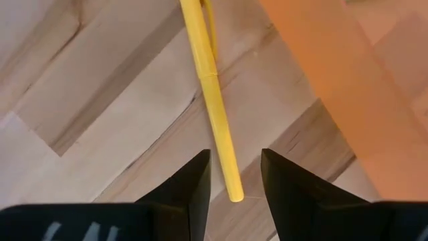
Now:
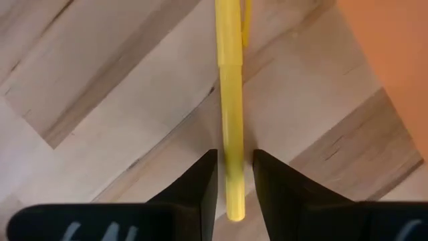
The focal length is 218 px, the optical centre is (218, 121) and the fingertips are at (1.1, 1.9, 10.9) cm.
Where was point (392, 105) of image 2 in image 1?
[328, 112]
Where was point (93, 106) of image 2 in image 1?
[95, 117]
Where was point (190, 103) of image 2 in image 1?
[177, 111]
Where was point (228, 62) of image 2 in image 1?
[206, 74]
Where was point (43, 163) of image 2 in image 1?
[51, 169]
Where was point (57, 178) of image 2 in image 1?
[63, 181]
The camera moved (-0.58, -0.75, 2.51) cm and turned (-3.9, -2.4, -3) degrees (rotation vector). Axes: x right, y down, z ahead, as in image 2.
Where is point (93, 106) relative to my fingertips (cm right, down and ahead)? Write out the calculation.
Same point in image 1: (95, 117)
Lens distortion: small
Without the rotation = (95, 117) rotated by (3.9, 2.4, 3) degrees = (107, 96)
Parallax in x = 107 - 93 = 14 px
Pixels from centre = 107 - 218 = -111 px
Depth = (focal length · move right - pixels from centre · move ahead) / parallax = (218 · (-0.58) - (-111) · 2.51) / 14 = (-126.44 - (-278.61)) / 14 = 152.17 / 14 = 10.9 cm
Right of the camera = (x - centre x) · depth / focal length = (93 - 218) · 10.9 / 218 = -6.2 cm
Down from the camera = (y - centre y) · depth / focal length = (106 - 121) · 10.9 / 218 = -0.8 cm
Offset = (right, down, depth) - fingertips = (-6.2, -0.8, 10.9) - (1.1, 1.9, 10.9) = (-7.3, -2.7, 0.0) cm
Between the fingers? no
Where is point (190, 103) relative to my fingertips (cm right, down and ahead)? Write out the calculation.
Same point in image 1: (177, 111)
Lens distortion: small
Without the rotation = (177, 111) rotated by (3.9, 2.4, 3) degrees = (187, 94)
Parallax in y = 94 - 103 = -9 px, too small to triangulate
Depth by eye ≈ 10.9 cm
Right of the camera = (x - centre x) · depth / focal length = (190 - 218) · 10.9 / 218 = -1.4 cm
Down from the camera = (y - centre y) · depth / focal length = (103 - 121) · 10.9 / 218 = -0.9 cm
Offset = (right, down, depth) - fingertips = (-1.4, -0.9, 10.9) - (1.1, 1.9, 10.9) = (-2.5, -2.8, 0.0) cm
Between the fingers? no
